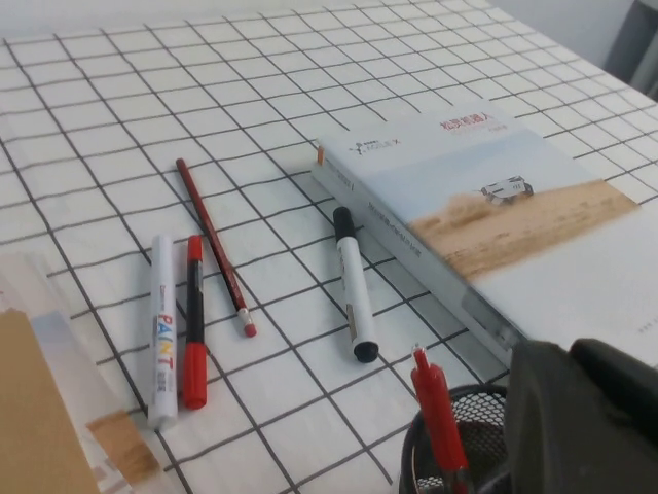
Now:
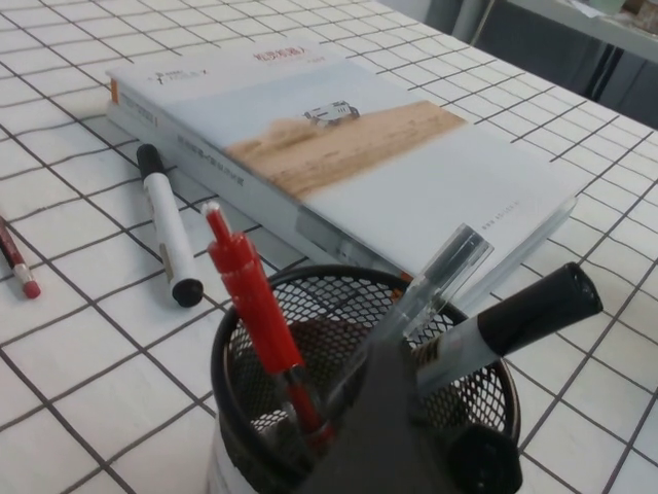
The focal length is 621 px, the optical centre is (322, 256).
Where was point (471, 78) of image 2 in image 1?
[652, 144]
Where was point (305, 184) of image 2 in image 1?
[476, 266]
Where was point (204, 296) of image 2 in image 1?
[378, 356]
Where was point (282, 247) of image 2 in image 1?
[446, 316]
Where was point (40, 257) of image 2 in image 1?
[256, 302]
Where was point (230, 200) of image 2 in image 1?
[406, 265]
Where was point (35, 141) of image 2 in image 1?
[255, 194]
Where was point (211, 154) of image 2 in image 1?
[395, 224]
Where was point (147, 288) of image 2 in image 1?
[333, 340]
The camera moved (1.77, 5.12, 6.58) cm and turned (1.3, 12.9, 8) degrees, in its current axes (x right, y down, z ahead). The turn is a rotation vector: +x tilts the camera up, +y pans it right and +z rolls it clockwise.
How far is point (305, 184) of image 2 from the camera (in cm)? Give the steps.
Match in image 1: (476, 266)
Lens distortion: small
Corrected for the turn = (476, 266) rotated by (-1.3, -12.9, -8) degrees = (334, 268)
Shift in y = 268 - 184 = 84 px
Pixels from centre = 268 - 256 = 12 px
Depth = (focal length * move down - pixels from centre * move ahead) / shift = (621 * 5.12 - 12 * 6.58) / 84 = (3179.52 - 78.96) / 84 = 3100.56 / 84 = 36.9 cm
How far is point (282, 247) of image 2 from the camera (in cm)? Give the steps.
Match in image 1: (446, 316)
Lens distortion: small
Corrected for the turn = (446, 316) rotated by (-1.3, -12.9, -8) degrees = (313, 321)
Shift in y = 321 - 247 = 74 px
Pixels from centre = 321 - 256 = 65 px
Depth = (focal length * move down - pixels from centre * move ahead) / shift = (621 * 5.12 - 65 * 6.58) / 74 = (3179.52 - 427.7) / 74 = 2751.82 / 74 = 37.2 cm
